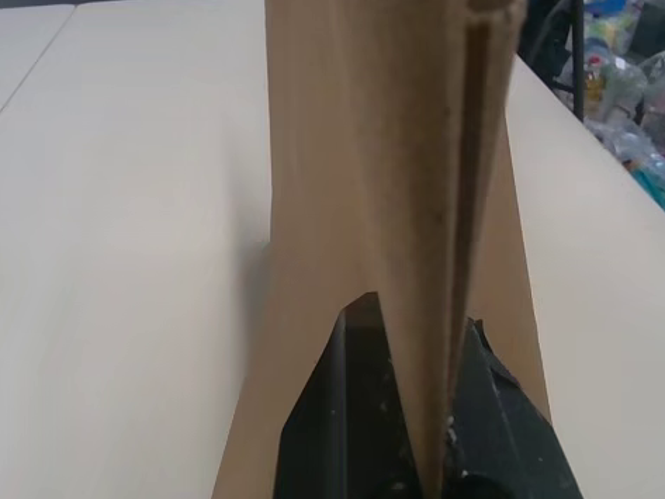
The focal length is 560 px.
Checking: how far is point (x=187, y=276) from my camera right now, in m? It's 0.267 m away.
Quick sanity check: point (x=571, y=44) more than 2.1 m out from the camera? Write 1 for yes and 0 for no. 0
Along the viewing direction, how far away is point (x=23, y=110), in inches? Its depth is about 16.7 in.
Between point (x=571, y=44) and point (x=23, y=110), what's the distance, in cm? Roughly 91.5 cm in a straight line.
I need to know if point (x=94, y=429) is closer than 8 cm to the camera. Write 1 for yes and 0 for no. 0
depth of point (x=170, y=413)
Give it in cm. Estimated at 21.2 cm.
